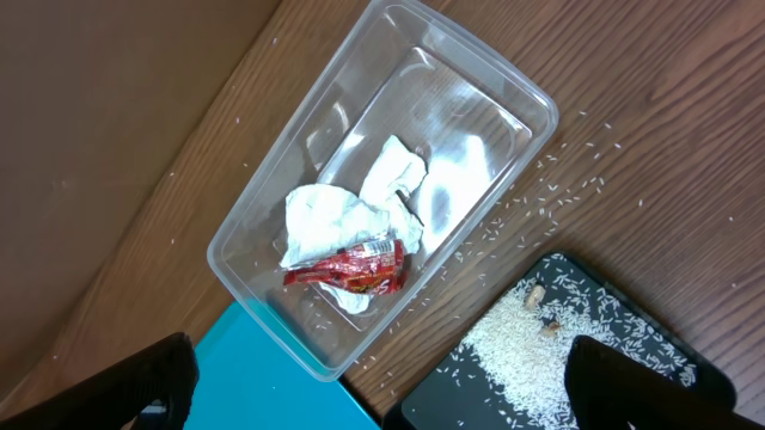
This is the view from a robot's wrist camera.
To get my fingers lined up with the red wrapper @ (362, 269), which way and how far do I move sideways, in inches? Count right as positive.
-0.8

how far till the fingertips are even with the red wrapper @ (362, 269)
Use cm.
28.0

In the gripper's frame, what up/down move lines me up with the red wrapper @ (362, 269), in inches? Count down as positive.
6.1

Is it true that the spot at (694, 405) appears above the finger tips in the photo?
no

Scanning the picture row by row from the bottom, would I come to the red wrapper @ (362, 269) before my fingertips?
no

